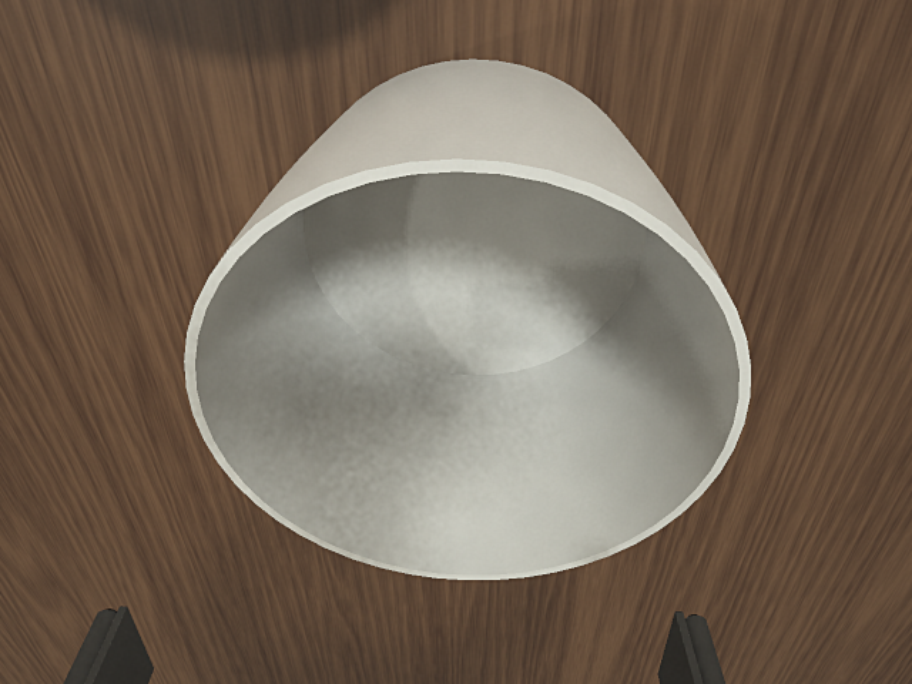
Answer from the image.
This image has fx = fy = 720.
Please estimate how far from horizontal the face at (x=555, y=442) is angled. Approximately 84 deg.
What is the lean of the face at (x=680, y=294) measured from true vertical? Approximately 6 deg.
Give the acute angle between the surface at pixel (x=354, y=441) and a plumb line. Approximately 6 deg.
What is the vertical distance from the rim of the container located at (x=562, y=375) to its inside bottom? Approximately 6.3 centimetres.
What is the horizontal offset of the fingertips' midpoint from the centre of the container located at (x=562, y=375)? Approximately 1.7 centimetres.
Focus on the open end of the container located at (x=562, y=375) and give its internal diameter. Approximately 9.8 centimetres.
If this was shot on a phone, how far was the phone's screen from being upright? Approximately 52 deg.
